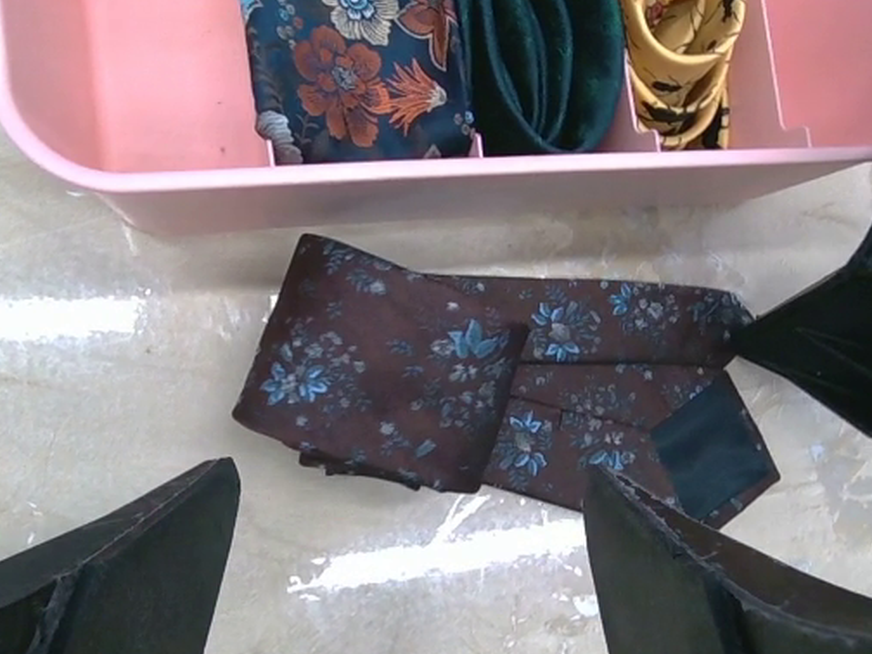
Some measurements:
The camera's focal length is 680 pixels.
Would the pink tray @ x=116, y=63 remain out ahead of the end effector after it moves 8 centimetres forward? (yes/no) Yes
does the gripper need to shift right to line up with the pink tray
(yes/no) No
